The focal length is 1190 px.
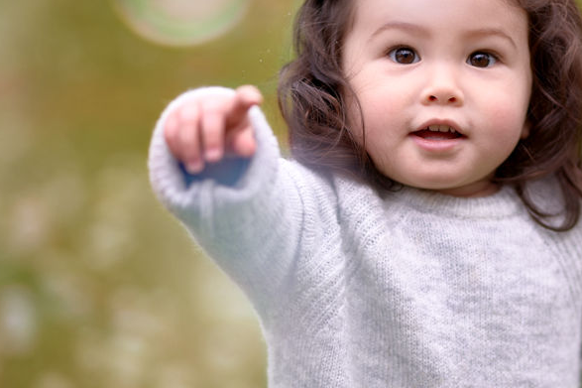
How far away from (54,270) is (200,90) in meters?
3.07

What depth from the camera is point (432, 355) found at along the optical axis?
1618 mm

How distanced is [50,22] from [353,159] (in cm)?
545

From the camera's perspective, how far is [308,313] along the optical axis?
5.29 ft

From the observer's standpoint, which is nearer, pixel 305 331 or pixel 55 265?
pixel 305 331

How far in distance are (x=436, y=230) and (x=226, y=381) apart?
226cm

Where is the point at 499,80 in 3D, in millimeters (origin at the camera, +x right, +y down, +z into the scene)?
(289, -157, 1647)

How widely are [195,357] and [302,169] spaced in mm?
2404

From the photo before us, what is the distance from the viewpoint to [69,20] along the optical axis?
6868 millimetres

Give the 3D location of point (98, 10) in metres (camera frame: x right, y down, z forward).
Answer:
(-1.08, -1.03, 6.96)

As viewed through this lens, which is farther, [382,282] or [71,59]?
[71,59]

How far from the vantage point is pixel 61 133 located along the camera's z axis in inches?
223

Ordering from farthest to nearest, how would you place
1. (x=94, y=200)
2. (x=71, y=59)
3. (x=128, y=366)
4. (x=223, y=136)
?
(x=71, y=59)
(x=94, y=200)
(x=128, y=366)
(x=223, y=136)

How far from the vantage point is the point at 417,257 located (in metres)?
1.65

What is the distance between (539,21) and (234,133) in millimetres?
538

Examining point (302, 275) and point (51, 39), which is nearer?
point (302, 275)

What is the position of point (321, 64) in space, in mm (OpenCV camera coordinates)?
(44, -180, 1687)

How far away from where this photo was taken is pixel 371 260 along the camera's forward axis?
1.62 m

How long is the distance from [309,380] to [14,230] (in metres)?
3.33

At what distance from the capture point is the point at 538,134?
1802mm

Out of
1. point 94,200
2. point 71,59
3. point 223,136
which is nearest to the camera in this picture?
point 223,136

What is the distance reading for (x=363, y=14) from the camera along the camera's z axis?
1.65 metres

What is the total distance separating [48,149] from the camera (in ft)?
18.1
